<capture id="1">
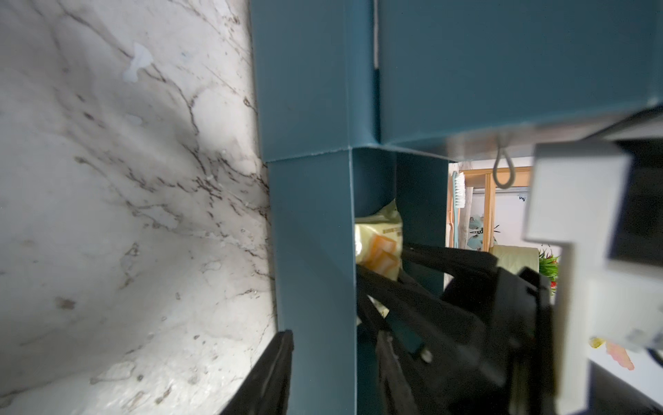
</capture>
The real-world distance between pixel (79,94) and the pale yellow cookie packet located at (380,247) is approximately 15.3 cm.
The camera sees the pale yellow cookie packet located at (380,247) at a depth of 15.6 cm.
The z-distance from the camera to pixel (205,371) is 11.7 cm.
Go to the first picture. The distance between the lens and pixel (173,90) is 10.2 cm.
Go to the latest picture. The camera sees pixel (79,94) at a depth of 8.1 cm.
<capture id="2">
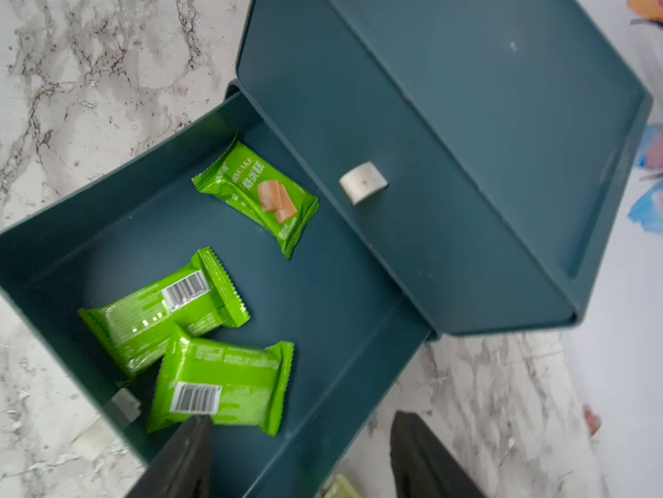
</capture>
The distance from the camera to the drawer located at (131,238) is 20.4 cm.
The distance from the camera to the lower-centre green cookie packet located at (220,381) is 18.9 cm.
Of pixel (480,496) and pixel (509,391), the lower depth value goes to pixel (480,496).
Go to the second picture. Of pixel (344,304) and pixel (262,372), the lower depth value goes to pixel (262,372).
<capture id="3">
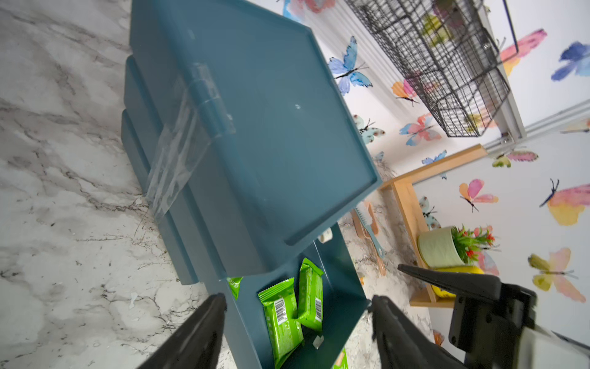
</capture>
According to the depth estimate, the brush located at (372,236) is 55.7 cm from the camera.
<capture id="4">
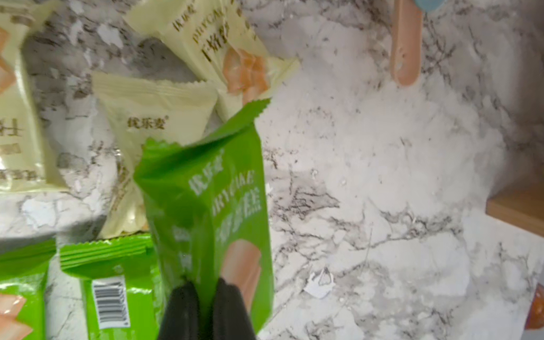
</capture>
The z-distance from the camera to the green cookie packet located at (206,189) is 8.7 cm.
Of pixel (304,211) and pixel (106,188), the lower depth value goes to pixel (106,188).
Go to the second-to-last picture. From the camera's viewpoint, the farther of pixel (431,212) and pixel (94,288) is pixel (431,212).
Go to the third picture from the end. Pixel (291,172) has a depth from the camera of 26.2 cm.
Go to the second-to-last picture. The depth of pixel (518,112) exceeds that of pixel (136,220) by 35.4 cm.
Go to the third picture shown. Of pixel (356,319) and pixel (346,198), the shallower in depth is pixel (346,198).
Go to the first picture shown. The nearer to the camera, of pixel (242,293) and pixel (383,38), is pixel (383,38).
